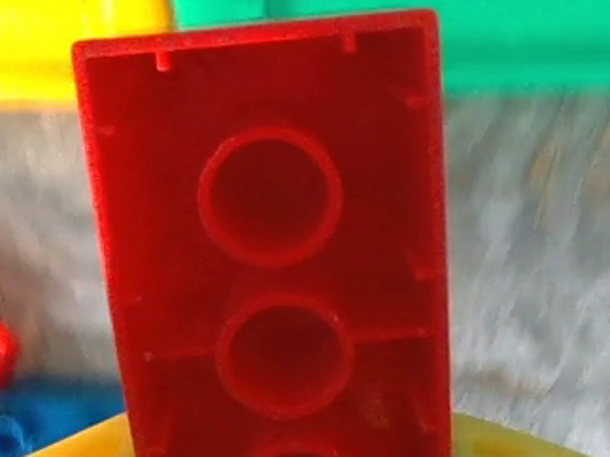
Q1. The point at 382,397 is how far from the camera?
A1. 3.0 in

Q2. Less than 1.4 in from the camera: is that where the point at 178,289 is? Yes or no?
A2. no

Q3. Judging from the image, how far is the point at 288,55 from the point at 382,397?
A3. 1.4 in

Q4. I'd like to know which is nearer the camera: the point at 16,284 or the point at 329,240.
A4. the point at 329,240

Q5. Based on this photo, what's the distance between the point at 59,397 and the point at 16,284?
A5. 1.2 in

